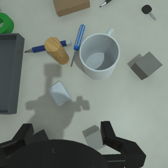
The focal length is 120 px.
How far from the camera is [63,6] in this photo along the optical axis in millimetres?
350

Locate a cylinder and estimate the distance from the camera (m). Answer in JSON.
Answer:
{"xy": [56, 50], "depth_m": 0.262}

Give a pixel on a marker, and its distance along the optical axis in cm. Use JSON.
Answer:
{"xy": [42, 48], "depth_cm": 34.7}

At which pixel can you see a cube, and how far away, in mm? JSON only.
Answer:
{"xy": [146, 66], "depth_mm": 278}

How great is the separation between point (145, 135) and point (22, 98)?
1.111 feet

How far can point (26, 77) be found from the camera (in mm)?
354

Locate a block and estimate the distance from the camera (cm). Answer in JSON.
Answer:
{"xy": [95, 139], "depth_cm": 27.3}

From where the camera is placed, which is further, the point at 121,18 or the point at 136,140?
the point at 121,18

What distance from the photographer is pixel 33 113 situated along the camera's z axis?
1.101 feet

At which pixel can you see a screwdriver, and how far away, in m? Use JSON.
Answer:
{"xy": [78, 40], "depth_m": 0.338}

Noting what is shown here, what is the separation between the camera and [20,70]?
0.354m

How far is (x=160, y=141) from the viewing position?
0.290 meters

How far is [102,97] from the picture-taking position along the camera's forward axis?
1.054 feet

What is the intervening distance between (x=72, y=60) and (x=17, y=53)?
6.04 inches

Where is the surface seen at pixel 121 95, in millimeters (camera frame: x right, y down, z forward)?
(100, 30, 317)

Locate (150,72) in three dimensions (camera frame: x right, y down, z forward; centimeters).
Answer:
(15.4, -2.6, 27.5)

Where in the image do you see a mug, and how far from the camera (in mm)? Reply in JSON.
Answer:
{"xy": [100, 55], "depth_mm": 336}

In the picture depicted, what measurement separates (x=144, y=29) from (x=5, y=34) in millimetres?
393

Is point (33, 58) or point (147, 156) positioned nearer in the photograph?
point (147, 156)

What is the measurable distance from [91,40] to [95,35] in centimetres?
1.7

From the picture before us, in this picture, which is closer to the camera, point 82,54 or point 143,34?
point 82,54

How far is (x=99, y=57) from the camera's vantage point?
33.5 cm

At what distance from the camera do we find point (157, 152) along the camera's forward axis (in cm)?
28.7
